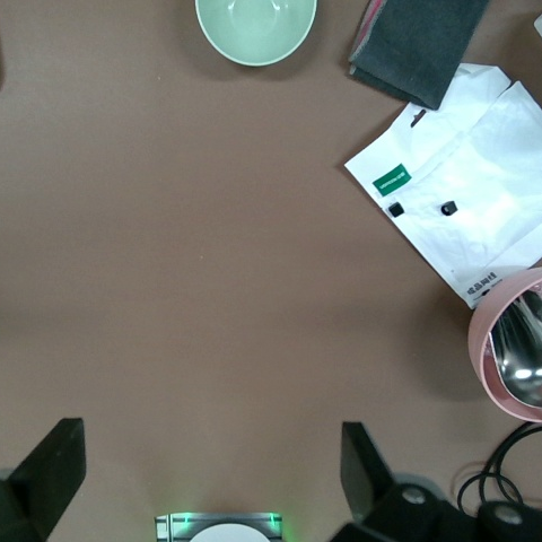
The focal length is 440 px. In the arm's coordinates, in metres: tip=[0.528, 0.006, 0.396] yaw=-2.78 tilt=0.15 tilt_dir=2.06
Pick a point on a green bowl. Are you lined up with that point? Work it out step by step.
Green bowl: at (254, 33)
Going straight down, the gripper lands at: (227, 238)
Gap right in the picture ~ 0.034 m
Gap up in the picture ~ 0.229 m
Picture right, in the arm's axes = (cos(yaw), sin(yaw)) = (cos(-2.78), sin(-2.78)) = (-0.935, -0.354)
Picture up, in the arm's axes = (-sin(yaw), cos(yaw)) = (0.354, -0.935)
Move = gap right * picture right + gap up * picture up = 0.034 * (-0.935, -0.354) + 0.229 * (0.354, -0.935) = (0.049, -0.226) m
New position = tip + move = (0.528, 0.006) + (0.049, -0.226) = (0.577, -0.220) m
Distance to move = sqrt(0.049**2 + (-0.226)**2) = 0.231 m
Lined up (within 0.02 m)? 0.231 >= 0.02, so no
